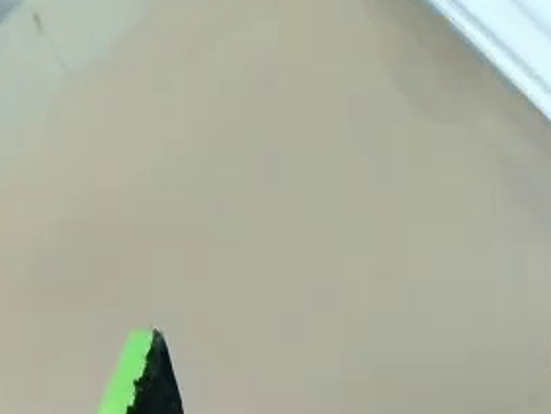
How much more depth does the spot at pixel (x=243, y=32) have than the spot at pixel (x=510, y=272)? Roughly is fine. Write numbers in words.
eighty-four millimetres
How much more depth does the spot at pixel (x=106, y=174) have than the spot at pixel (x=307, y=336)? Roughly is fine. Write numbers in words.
sixty-eight millimetres
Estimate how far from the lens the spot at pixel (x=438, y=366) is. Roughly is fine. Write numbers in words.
four hundred one millimetres
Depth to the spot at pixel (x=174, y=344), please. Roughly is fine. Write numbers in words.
four hundred fifty-eight millimetres
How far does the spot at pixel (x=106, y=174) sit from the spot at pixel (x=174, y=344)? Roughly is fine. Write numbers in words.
one hundred thirty-two millimetres
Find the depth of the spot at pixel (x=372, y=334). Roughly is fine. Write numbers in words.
four hundred seventeen millimetres
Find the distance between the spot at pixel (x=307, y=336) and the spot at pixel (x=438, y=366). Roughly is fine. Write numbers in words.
eighty-one millimetres
